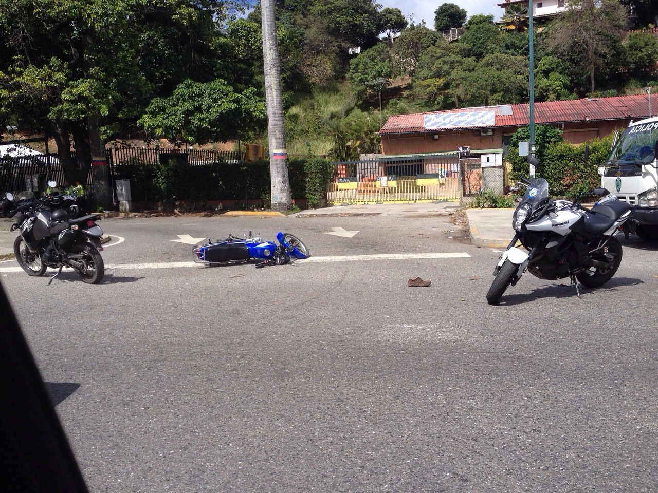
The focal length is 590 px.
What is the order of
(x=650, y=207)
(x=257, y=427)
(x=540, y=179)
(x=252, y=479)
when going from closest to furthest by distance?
(x=252, y=479) < (x=257, y=427) < (x=540, y=179) < (x=650, y=207)

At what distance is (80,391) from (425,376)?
2.63 m

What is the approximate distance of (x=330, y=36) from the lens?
6319 cm

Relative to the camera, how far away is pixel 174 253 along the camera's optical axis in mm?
11422

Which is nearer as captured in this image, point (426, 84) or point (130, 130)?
point (130, 130)

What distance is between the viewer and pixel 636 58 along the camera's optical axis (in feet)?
154

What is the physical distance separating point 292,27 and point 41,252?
5712 centimetres

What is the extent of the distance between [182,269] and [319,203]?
12.5 metres

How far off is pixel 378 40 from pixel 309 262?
62892 millimetres

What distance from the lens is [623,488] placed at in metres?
3.00

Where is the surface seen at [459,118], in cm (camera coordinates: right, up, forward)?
(799, 783, 3628)

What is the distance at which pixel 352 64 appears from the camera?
57938 millimetres

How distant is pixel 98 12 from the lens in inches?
703

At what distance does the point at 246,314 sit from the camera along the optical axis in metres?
6.69

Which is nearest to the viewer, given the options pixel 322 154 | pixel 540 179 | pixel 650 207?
pixel 540 179

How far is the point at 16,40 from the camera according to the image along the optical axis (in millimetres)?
18500

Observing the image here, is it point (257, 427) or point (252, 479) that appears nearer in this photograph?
point (252, 479)

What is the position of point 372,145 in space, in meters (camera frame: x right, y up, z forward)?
(3.07, 7.14, 41.97)

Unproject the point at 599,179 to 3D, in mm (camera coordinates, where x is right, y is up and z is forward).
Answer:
(8571, 2124, 18812)

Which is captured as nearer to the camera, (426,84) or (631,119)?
(631,119)

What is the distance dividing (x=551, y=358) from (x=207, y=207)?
63.2 feet

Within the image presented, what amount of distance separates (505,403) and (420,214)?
13942 mm

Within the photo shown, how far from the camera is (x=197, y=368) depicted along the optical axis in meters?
4.89
